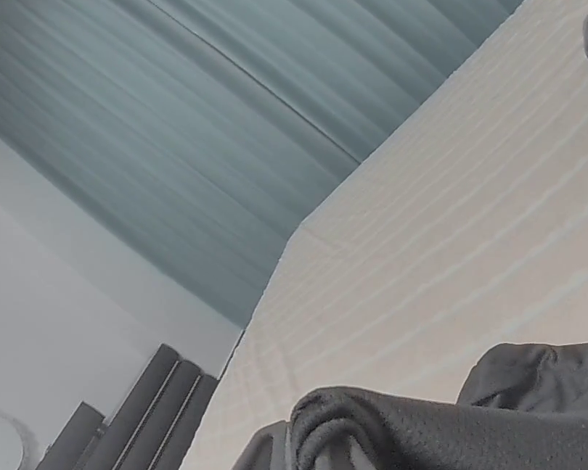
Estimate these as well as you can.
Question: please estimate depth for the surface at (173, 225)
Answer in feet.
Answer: 8.1ft

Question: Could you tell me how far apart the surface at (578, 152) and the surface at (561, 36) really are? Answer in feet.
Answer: 1.4ft

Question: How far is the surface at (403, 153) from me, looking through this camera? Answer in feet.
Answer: 3.7ft

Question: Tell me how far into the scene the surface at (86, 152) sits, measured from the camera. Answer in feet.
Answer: 7.6ft

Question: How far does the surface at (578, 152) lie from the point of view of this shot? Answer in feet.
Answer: 1.4ft

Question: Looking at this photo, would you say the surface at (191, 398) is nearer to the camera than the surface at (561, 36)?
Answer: Nope

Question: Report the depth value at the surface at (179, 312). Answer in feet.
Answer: 8.8ft

